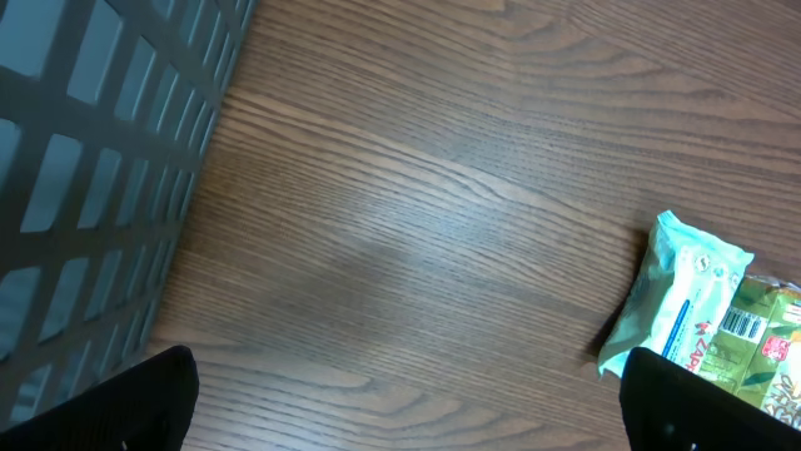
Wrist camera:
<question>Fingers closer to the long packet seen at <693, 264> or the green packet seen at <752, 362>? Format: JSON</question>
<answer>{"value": "long packet"}</answer>
